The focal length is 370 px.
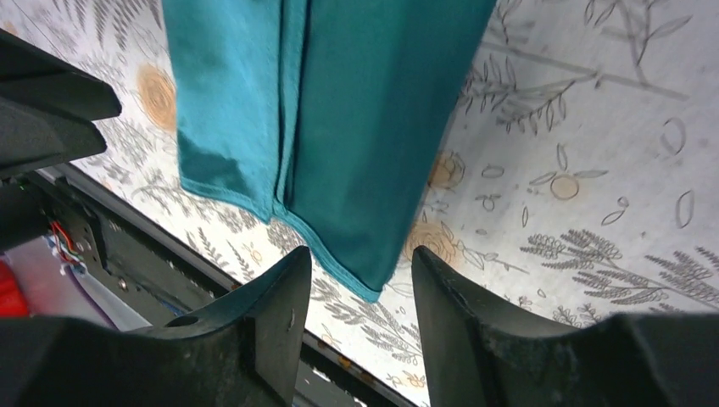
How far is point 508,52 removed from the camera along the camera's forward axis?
123mm

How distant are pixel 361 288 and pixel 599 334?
168 mm

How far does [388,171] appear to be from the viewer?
16.2cm

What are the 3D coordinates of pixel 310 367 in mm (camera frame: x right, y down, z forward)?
(-39, 119, 272)

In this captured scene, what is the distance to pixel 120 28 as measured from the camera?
0.715 feet

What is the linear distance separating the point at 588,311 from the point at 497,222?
0.167 feet

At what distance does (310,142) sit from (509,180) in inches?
3.59

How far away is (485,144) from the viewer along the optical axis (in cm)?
13.9

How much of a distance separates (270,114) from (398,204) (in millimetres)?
75

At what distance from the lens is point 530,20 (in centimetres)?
11.6

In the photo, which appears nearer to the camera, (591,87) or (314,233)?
(591,87)

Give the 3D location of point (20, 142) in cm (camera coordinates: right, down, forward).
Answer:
(-11.8, -2.2, 12.5)

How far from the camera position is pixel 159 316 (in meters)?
0.370

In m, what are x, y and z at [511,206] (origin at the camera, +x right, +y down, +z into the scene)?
(0.059, 0.000, 0.145)

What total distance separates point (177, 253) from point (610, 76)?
0.314m

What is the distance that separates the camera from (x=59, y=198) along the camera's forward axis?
36.4cm

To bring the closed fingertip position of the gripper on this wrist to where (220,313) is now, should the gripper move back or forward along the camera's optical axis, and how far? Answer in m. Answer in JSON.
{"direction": "back", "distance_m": 0.070}

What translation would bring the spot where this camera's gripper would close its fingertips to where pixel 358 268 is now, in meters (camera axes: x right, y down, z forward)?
(-0.002, 0.014, 0.045)

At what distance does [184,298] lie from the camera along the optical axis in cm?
33.5

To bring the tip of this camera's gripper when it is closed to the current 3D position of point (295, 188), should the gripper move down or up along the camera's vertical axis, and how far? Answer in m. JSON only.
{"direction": "up", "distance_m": 0.028}

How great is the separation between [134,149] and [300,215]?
0.524 feet

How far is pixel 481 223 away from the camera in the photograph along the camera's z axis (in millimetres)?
154

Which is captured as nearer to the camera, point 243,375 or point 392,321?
point 243,375

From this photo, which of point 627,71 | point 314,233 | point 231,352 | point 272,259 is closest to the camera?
point 231,352

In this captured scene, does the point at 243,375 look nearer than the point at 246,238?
Yes

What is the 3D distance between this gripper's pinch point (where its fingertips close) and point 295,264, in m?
0.037

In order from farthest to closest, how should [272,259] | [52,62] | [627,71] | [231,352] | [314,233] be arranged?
[272,259] > [314,233] > [52,62] > [627,71] > [231,352]
